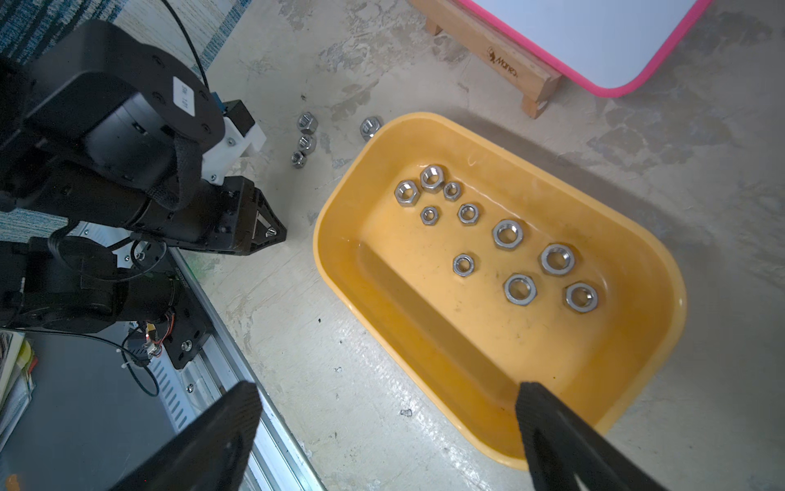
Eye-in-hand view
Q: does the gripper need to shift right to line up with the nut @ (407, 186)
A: Yes
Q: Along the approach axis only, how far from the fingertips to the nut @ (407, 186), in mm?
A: Estimated 227 mm.
